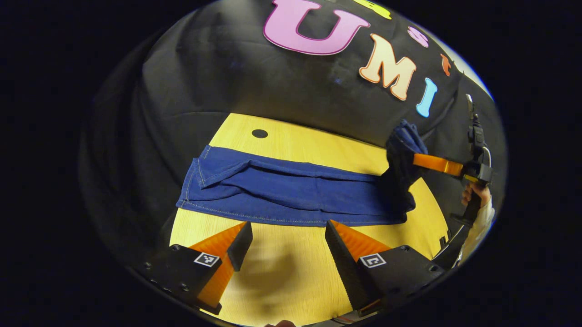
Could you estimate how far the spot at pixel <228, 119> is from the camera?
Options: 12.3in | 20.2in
20.2in
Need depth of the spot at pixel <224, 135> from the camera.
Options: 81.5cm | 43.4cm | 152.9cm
43.4cm
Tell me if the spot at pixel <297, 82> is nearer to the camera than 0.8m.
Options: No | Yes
Yes
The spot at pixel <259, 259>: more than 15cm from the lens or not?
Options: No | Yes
Yes
